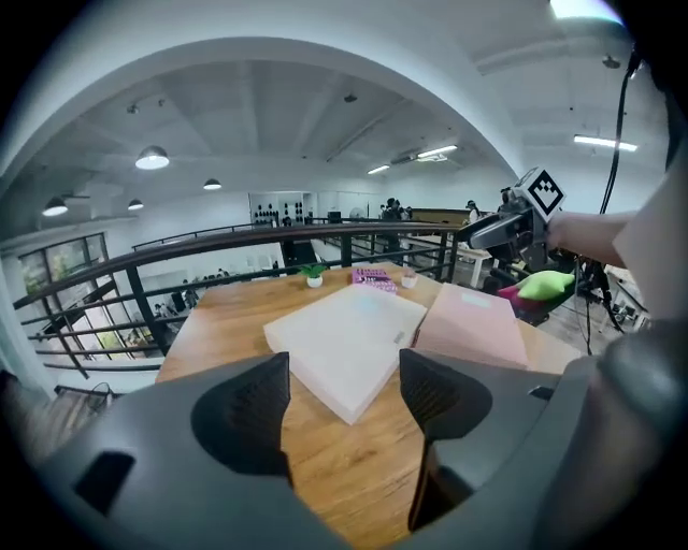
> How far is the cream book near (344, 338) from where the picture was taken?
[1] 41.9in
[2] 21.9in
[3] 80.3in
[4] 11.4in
[4] 11.4in
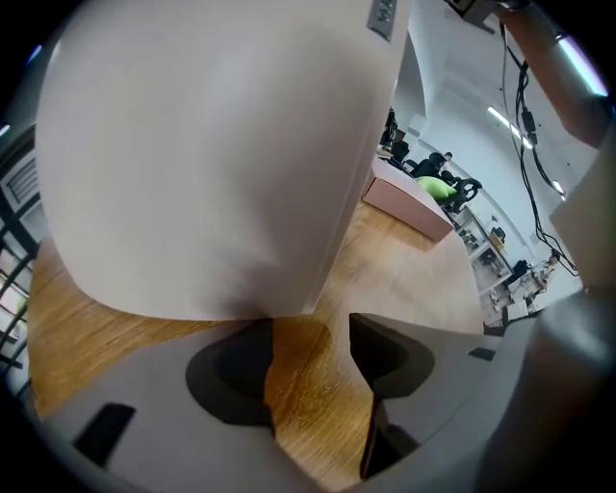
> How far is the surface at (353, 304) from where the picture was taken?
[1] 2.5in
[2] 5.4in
[2] 5.4in
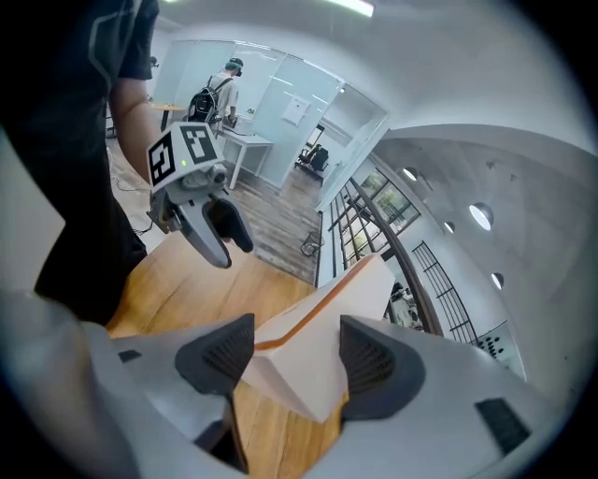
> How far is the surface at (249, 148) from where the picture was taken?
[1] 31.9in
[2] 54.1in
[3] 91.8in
[3] 91.8in
